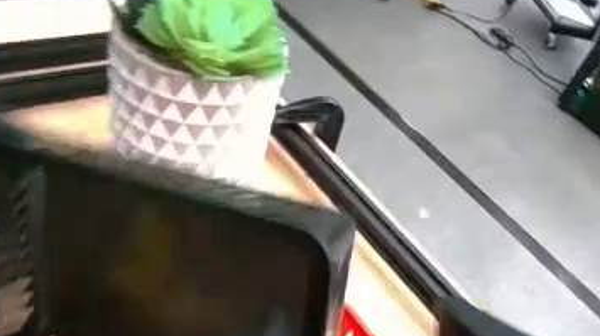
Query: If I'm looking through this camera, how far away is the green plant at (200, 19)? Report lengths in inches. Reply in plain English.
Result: That's 14.3in.
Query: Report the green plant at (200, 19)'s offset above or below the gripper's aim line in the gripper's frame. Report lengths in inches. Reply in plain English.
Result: It's 2.2in up.
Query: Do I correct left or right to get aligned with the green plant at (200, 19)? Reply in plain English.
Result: Left!
